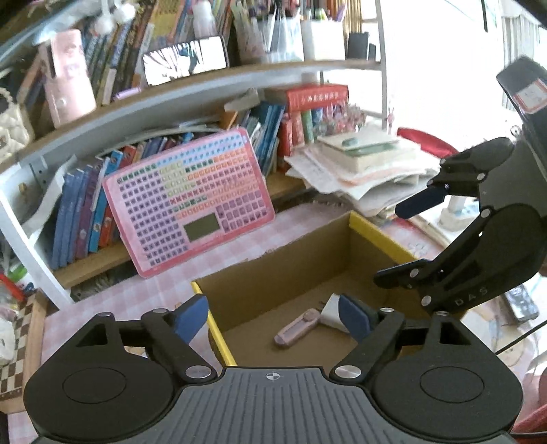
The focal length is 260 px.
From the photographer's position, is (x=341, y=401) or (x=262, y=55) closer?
(x=341, y=401)

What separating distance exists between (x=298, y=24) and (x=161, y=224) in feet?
1.630

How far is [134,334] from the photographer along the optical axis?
0.276 feet

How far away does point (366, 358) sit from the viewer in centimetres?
6.5

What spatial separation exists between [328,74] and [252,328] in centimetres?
84.1

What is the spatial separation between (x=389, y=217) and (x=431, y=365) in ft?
1.605

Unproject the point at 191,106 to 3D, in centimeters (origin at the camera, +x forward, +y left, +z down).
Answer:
(58.6, 21.5, -33.9)

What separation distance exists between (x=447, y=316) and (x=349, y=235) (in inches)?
11.82

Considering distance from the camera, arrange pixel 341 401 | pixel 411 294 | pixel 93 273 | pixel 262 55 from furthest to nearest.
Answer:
pixel 93 273, pixel 262 55, pixel 411 294, pixel 341 401

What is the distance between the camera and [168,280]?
0.461 meters

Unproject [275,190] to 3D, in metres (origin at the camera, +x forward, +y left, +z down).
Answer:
(0.602, -0.003, -0.109)

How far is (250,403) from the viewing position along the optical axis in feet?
0.164

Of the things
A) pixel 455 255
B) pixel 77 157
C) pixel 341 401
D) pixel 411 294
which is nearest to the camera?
pixel 341 401

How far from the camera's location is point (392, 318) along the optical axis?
90mm

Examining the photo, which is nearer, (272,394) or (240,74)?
(272,394)

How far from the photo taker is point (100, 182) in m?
0.433

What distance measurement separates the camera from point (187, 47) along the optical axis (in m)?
0.353

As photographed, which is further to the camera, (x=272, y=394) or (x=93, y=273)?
(x=93, y=273)

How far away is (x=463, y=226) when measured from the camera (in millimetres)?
442

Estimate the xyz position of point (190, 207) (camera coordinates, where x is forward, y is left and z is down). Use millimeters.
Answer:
(491, 166, -58)

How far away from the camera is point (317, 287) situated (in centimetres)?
40.9

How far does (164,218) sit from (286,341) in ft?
1.070

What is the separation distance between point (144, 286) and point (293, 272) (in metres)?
0.301
